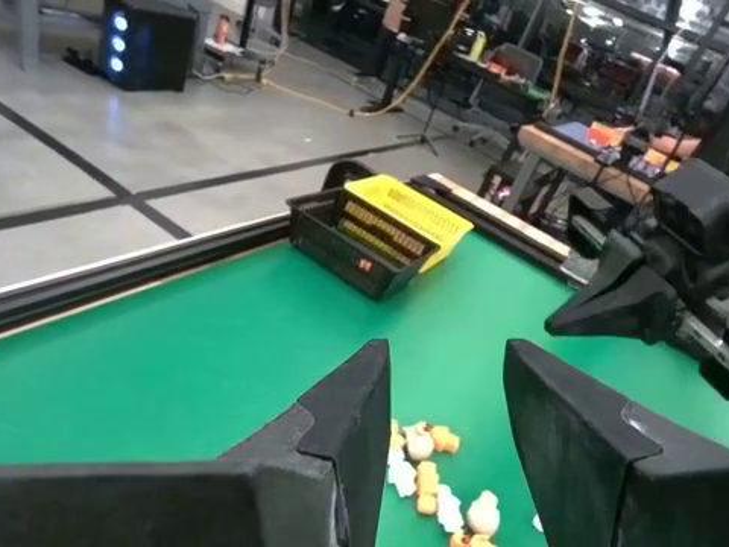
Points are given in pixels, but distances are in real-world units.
distance the spot at pixel x=357, y=476 to the spot at pixel x=110, y=277 = 16 inches
range to the spot at pixel x=357, y=476 = 3 inches
estimated depth of the spot at pixel x=378, y=315 = 20 inches
nearer item, the spot at pixel x=385, y=78 vs the spot at pixel x=442, y=506 = the spot at pixel x=442, y=506
line length the spot at pixel x=378, y=315 to the spot at pixel x=385, y=78 = 184 inches
nearer to lens (the spot at pixel x=564, y=461 / the spot at pixel x=110, y=277) = the spot at pixel x=564, y=461
